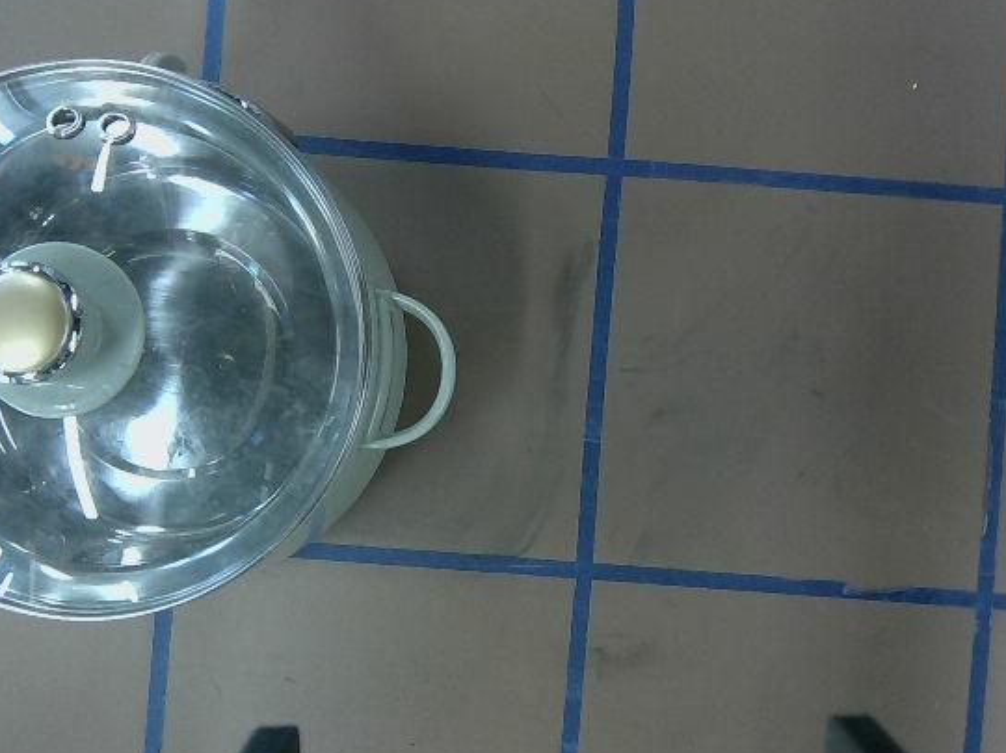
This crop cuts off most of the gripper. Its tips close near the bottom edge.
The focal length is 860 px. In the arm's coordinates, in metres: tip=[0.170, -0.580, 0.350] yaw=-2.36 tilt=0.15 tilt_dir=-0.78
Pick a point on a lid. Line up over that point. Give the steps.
Lid: at (131, 324)
Spot straight below the gripper: (518, 555)
Error right in the picture ≈ -0.152 m
Error up in the picture ≈ 0.110 m
Picture right, in the arm's axes = (cos(yaw), sin(yaw)) = (cos(-2.36), sin(-2.36)) = (-0.710, -0.704)
Picture up, in the arm's axes = (-sin(yaw), cos(yaw)) = (0.704, -0.710)
Move = error right · picture right + error up · picture up = -0.152 · (-0.710, -0.704) + 0.110 · (0.704, -0.710) = (0.185, 0.029) m
New position = tip + move = (0.170, -0.580) + (0.185, 0.029) = (0.355, -0.551) m
Distance to move = √(0.185² + 0.029²) = 0.187 m
Lined up already (within 0.02 m)? 0.187 ≥ 0.02, so no
